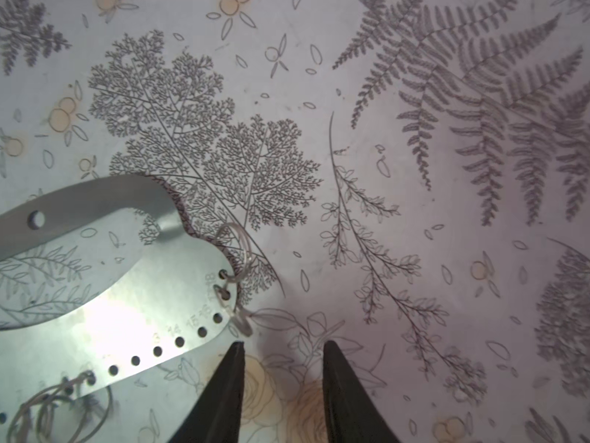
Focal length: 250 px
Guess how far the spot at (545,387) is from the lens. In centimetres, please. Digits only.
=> 11.2
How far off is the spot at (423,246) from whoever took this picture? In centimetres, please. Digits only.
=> 11.4
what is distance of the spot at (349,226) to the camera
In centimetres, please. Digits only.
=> 11.3
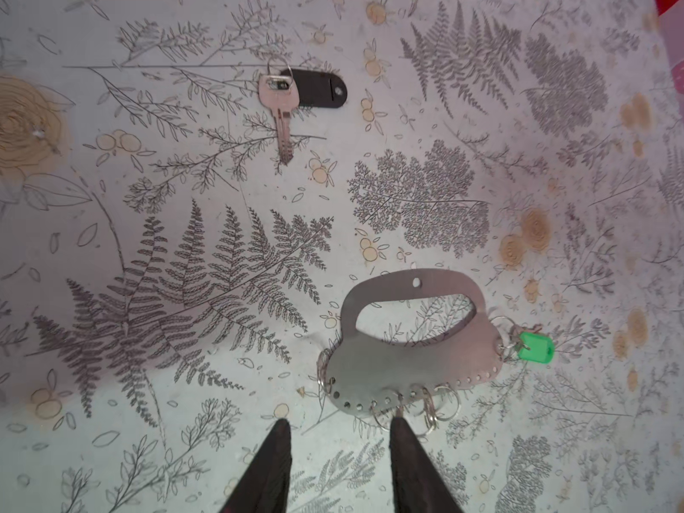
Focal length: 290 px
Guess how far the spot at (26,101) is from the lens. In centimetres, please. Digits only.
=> 14.1
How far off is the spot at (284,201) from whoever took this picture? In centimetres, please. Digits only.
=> 18.2
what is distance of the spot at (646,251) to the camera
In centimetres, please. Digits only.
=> 34.3
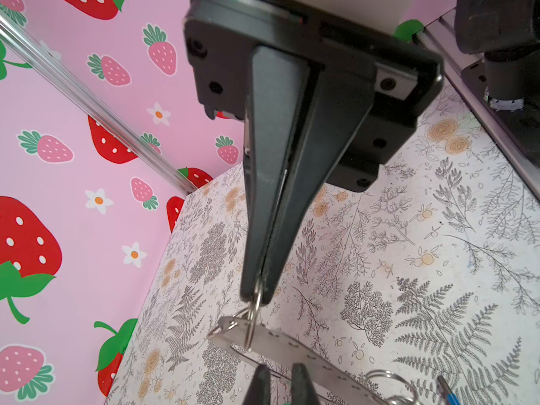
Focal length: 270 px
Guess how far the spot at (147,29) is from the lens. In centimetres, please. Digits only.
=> 62.2
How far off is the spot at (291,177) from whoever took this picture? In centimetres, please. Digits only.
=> 9.4
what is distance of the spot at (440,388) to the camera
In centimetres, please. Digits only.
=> 21.4
